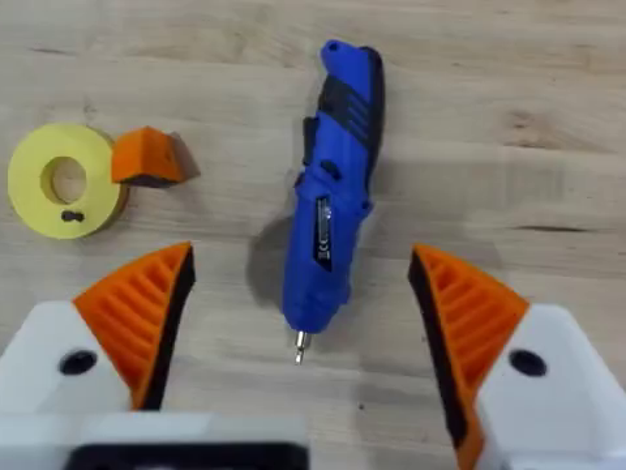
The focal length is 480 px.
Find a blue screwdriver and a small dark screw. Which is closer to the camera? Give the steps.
Blue screwdriver: pixel (331, 208), depth ≈ 32.4 cm
Small dark screw: pixel (69, 214), depth ≈ 35.8 cm
Depths: 32.4 < 35.8
Closer: blue screwdriver
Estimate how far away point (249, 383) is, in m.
0.377
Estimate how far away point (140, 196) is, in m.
0.376
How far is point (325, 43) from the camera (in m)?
0.362
